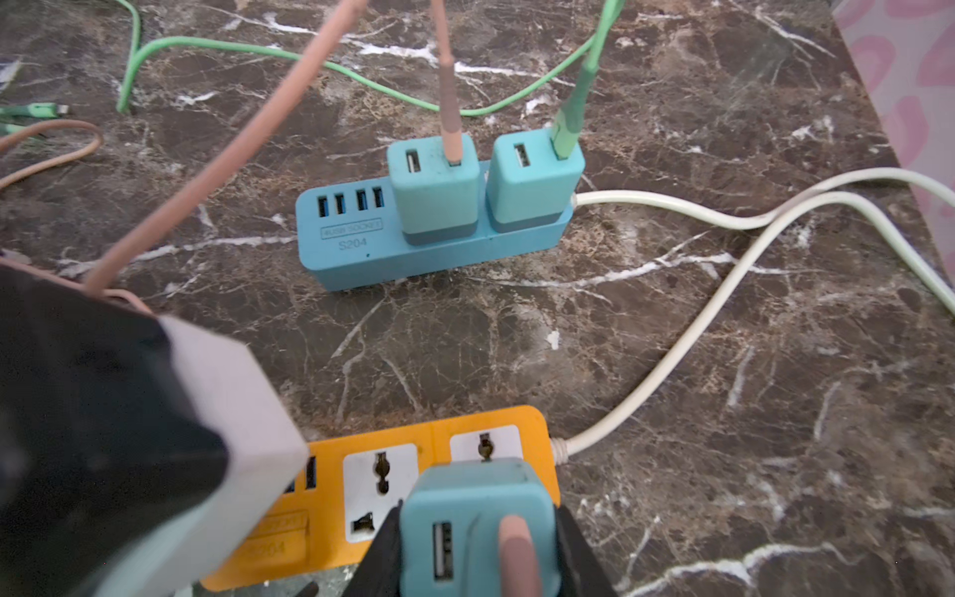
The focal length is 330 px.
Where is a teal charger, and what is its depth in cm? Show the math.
Pixel: (435, 187)
Edges: (394, 195), (479, 181)
Apparent size = √((479 - 394)² + (195 - 181)²) = 86 px
Real size ≈ 3.8 cm
Distance = focal length × real size / apparent size = 330 × 3.8 / 86 = 14.6 cm
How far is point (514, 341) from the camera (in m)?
0.207
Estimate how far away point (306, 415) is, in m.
0.187
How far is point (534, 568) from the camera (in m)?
0.073
